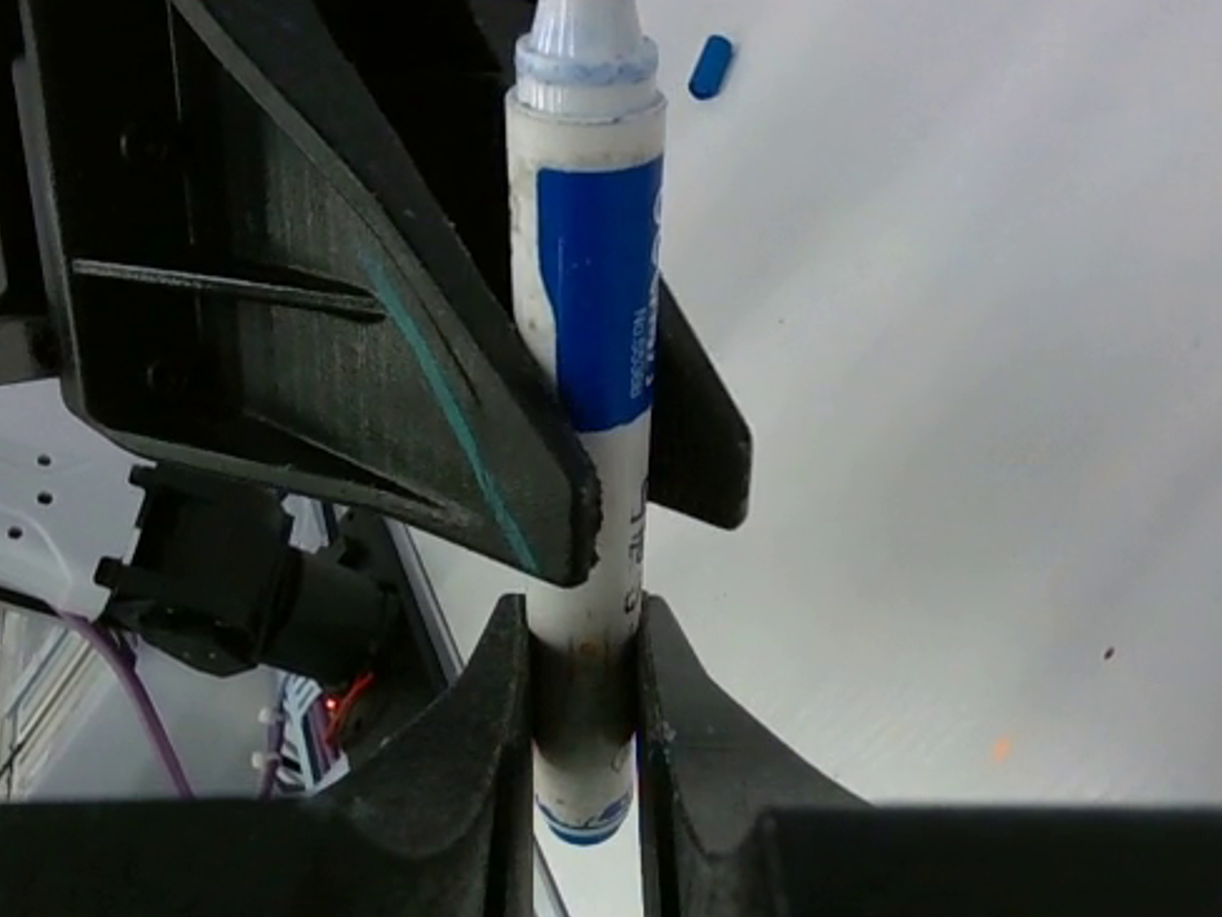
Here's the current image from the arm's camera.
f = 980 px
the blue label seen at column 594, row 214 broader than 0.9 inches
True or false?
False
